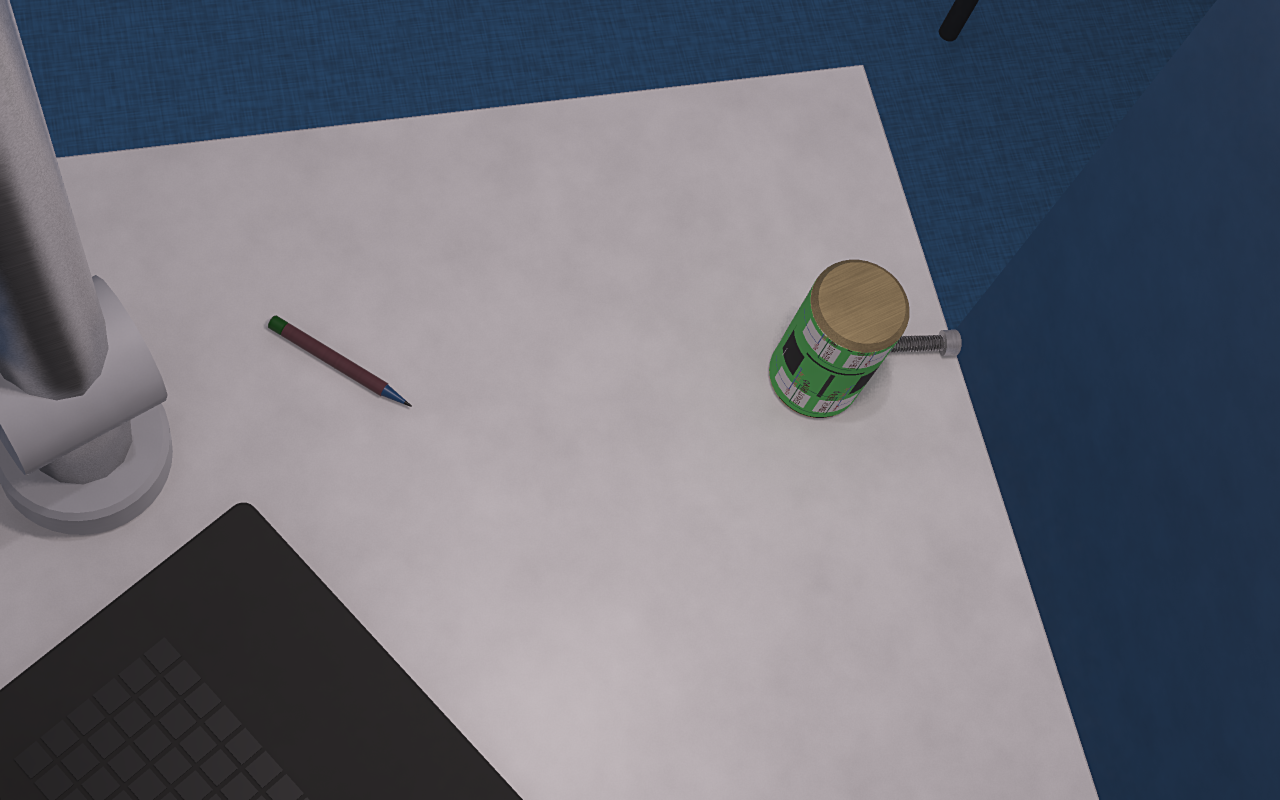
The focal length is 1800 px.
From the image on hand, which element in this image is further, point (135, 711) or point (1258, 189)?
point (1258, 189)

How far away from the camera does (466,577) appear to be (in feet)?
3.84

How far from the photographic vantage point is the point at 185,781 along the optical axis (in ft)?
3.54

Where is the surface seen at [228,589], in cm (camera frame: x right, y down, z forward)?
(-25.8, 11.9, 113.0)

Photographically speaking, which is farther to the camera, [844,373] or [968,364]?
[968,364]

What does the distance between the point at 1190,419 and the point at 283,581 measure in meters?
0.84

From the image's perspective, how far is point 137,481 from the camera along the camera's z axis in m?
1.12

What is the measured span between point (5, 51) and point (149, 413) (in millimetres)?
413

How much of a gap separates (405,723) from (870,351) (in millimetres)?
374

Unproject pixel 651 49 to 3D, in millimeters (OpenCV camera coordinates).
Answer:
(16, -475, 2442)

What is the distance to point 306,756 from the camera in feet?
3.60

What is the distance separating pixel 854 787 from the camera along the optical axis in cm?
116.3

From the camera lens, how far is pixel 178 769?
108.2cm

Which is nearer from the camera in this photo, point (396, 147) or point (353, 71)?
point (396, 147)

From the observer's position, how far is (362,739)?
43.64 inches

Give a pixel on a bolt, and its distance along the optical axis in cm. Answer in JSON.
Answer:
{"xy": [931, 343], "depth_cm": 128.1}

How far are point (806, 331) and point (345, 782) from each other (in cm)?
40.6

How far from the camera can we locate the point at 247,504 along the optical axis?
1.15 meters
